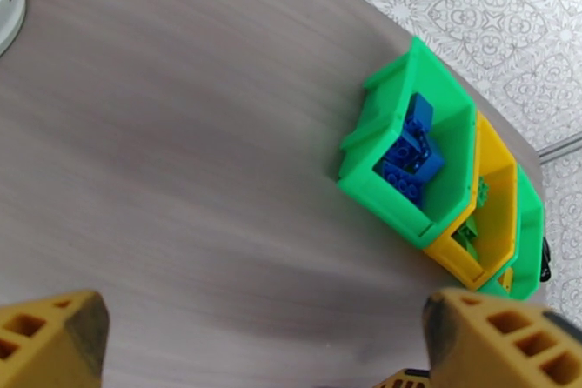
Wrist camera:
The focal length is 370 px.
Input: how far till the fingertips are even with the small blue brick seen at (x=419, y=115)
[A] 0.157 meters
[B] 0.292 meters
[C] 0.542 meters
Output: B
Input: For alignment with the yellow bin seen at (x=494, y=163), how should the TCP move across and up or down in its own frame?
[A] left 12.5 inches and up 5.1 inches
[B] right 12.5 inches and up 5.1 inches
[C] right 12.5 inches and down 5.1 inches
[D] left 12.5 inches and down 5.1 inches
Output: C
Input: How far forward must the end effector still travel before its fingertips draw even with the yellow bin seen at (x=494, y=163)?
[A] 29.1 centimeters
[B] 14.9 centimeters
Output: A
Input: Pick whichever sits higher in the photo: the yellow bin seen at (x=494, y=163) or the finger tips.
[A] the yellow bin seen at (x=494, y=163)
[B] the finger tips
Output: A
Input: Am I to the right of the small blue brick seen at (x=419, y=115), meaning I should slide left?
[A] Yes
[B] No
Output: B
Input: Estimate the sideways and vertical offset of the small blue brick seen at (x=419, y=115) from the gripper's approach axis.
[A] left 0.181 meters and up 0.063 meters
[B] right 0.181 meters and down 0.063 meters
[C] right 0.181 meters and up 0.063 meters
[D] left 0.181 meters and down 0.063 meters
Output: B
